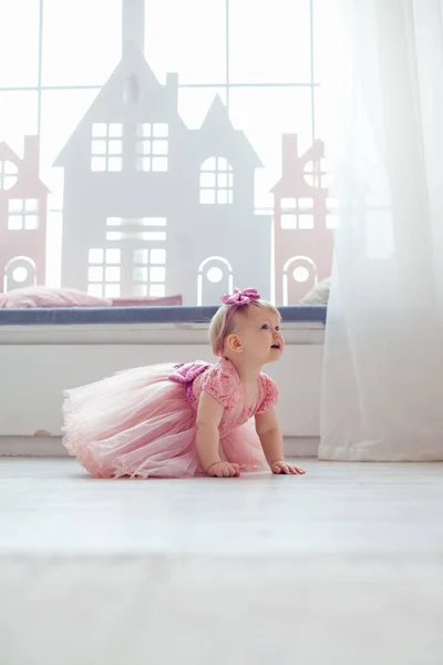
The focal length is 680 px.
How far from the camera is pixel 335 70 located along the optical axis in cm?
198

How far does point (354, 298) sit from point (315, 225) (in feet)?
4.66

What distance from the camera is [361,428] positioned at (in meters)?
1.83

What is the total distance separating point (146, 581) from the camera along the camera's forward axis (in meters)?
0.44

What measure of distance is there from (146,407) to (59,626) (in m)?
1.07

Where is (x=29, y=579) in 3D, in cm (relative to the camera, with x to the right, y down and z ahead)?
(-12, 16, 44)

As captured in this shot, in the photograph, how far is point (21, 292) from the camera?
247cm

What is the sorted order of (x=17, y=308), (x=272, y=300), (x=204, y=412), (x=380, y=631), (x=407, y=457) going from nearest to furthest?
(x=380, y=631) < (x=204, y=412) < (x=407, y=457) < (x=17, y=308) < (x=272, y=300)

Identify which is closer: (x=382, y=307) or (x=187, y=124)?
(x=382, y=307)

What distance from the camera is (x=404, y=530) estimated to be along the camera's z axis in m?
0.61

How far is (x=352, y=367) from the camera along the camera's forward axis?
187 centimetres

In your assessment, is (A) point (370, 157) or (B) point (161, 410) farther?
(A) point (370, 157)

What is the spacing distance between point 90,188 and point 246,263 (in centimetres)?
84

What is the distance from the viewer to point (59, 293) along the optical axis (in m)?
2.55

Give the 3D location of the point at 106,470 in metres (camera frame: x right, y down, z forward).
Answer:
(-0.22, 0.27, 1.33)

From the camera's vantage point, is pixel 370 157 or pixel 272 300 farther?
pixel 272 300

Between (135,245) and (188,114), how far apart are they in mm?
708

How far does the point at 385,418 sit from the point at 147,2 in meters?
2.52

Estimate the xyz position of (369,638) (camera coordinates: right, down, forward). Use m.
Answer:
(0.08, 0.17, 0.39)

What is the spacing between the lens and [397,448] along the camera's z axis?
179 cm

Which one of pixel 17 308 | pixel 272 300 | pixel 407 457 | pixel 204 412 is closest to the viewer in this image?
pixel 204 412

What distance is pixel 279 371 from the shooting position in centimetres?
201

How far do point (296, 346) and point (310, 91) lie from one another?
1797 mm
